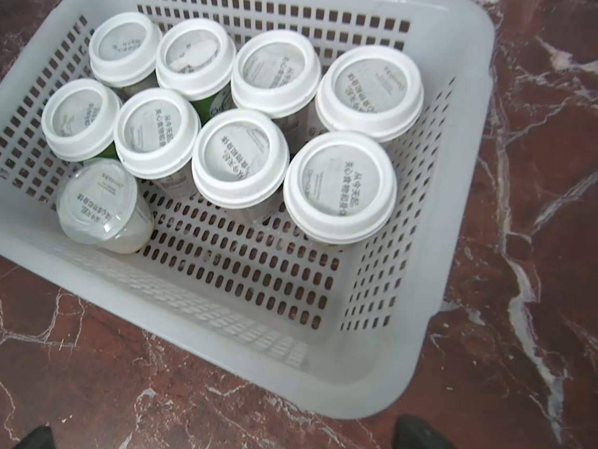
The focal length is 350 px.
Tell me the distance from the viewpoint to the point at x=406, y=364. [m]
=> 0.180 meters
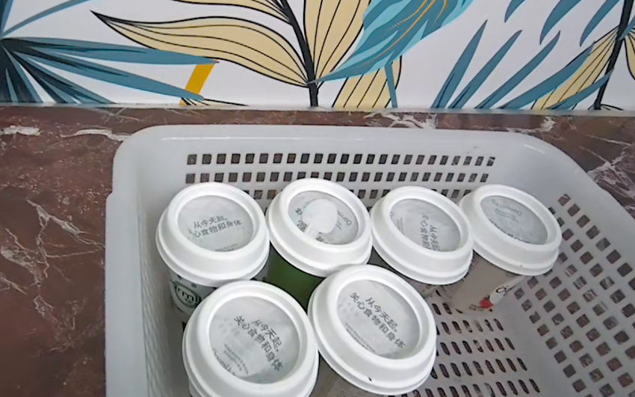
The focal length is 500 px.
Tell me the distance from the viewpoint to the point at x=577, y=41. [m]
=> 0.720 meters
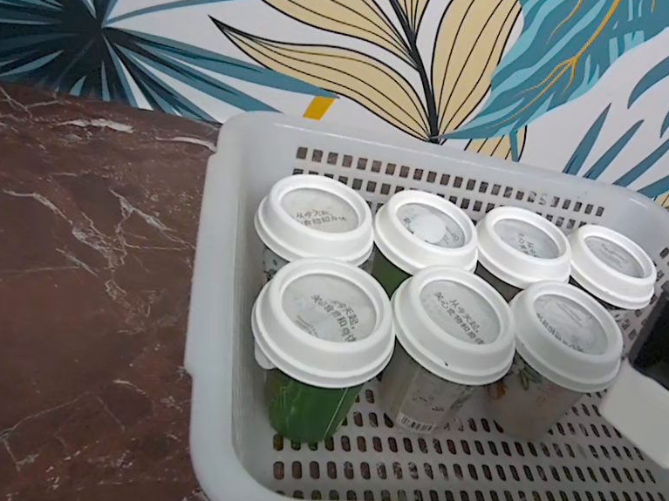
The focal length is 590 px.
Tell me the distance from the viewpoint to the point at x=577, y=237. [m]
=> 0.413 meters
